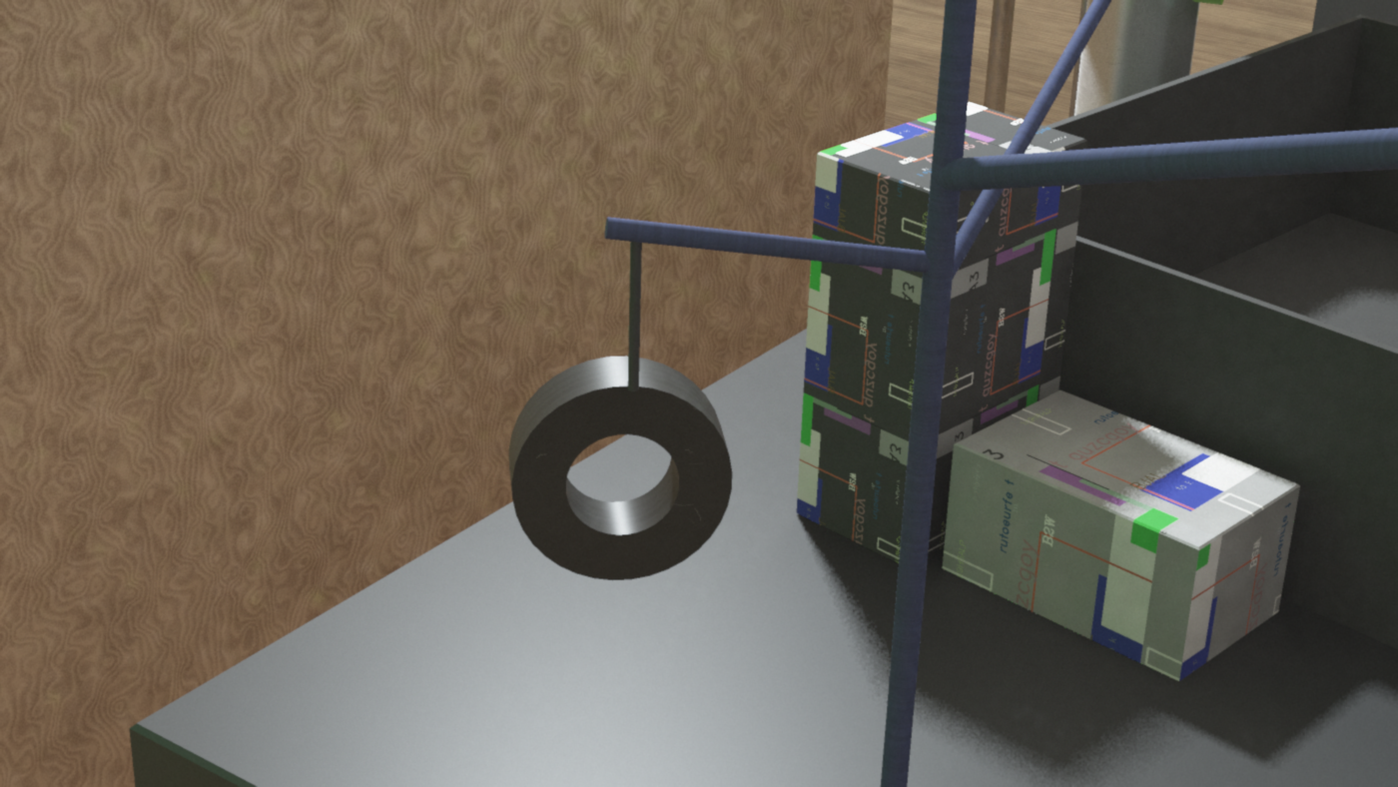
> What's the difference between how far the spot at column 515, row 250 is and how far the box at column 883, row 314 is from the camera in cm?
42.8
> How far off is the spot at column 831, row 267 from the box at column 883, row 314 in cm?
3.1
> How far into the scene is the spot at column 1386, row 127, counting from the camera in cm?
122.9
> 50 centimetres: is the spot at column 1049, row 219 farther than that from the camera?
yes
> What's the camera's distance to the spot at column 231, row 262 in cm?
109.9
> How far back from the lens is the spot at column 985, row 440 in cm?
87.3
> Does the spot at column 124, row 662 appear deeper in the image than the spot at column 831, row 267?
yes
> Please give distance of the spot at column 515, row 250 from the spot at column 1386, row 127. [cm]
50.5
